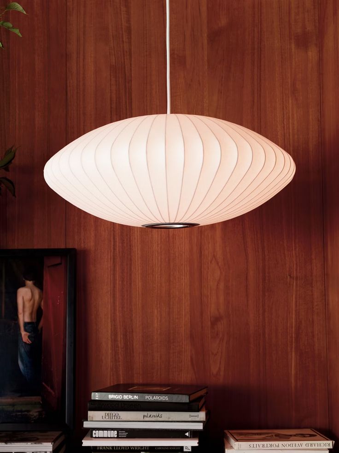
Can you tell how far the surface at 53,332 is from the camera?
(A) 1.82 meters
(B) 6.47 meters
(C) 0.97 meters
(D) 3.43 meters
(A) 1.82 meters

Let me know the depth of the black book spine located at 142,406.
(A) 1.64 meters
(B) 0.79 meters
(A) 1.64 meters

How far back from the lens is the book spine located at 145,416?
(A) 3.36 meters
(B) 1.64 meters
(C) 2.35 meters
(B) 1.64 meters

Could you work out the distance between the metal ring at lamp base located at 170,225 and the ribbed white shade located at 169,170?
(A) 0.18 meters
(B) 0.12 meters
(A) 0.18 meters

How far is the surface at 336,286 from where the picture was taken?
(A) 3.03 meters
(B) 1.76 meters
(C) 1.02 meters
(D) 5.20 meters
(B) 1.76 meters

